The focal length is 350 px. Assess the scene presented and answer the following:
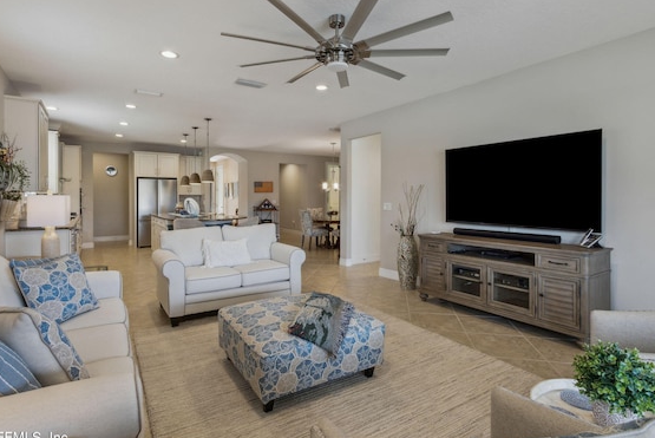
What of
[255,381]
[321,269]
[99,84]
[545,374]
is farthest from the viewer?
[321,269]

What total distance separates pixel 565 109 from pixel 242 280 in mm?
3706

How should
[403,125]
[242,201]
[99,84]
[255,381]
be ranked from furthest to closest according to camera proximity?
[242,201] → [403,125] → [99,84] → [255,381]

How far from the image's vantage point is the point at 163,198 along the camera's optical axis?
862 centimetres

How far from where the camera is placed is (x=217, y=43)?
3.00 m

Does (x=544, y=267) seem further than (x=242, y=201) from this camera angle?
No

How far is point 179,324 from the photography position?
3.46 meters

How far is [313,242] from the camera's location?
9.32 meters

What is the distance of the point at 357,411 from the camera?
6.99 feet

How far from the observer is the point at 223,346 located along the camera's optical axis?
2624 millimetres

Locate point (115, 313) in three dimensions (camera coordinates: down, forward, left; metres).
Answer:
(0.65, 2.35, 1.47)

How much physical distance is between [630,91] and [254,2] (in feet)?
10.7

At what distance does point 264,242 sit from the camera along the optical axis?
14.5ft

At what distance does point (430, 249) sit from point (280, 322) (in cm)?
248

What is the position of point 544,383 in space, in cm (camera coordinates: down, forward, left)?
(80, 176, -106)

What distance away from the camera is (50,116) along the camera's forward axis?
224 inches

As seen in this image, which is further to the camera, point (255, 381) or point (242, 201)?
point (242, 201)

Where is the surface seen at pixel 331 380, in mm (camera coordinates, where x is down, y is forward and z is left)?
(1074, 2336, -18)

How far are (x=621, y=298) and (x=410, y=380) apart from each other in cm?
221

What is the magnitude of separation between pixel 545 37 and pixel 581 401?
9.36 feet

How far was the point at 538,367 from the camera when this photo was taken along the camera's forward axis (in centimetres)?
272

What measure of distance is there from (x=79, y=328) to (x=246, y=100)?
12.1 feet

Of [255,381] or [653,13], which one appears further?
[653,13]
